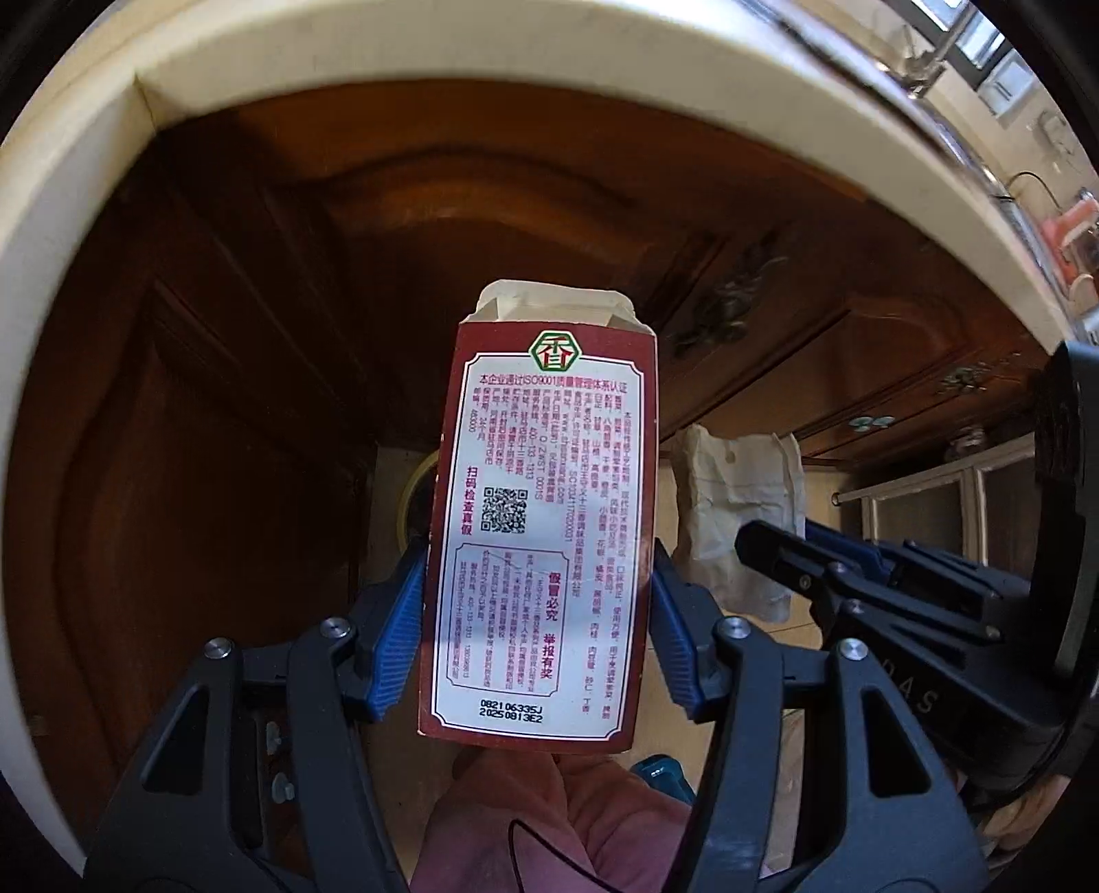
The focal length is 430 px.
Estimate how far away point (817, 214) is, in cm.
15.6
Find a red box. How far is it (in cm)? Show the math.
Position in the image: (543, 536)
Opposite edges: (433, 508), (652, 527)
Size in pixels = √((652 − 433)² + (527 − 508)²) = 220 px
Physical size ≈ 5.5 cm
Distance from the camera = focal length × physical size / size in pixels = 430 × 5.5 / 220 = 10.8 cm
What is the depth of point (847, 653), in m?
0.061
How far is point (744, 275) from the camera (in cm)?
21.5
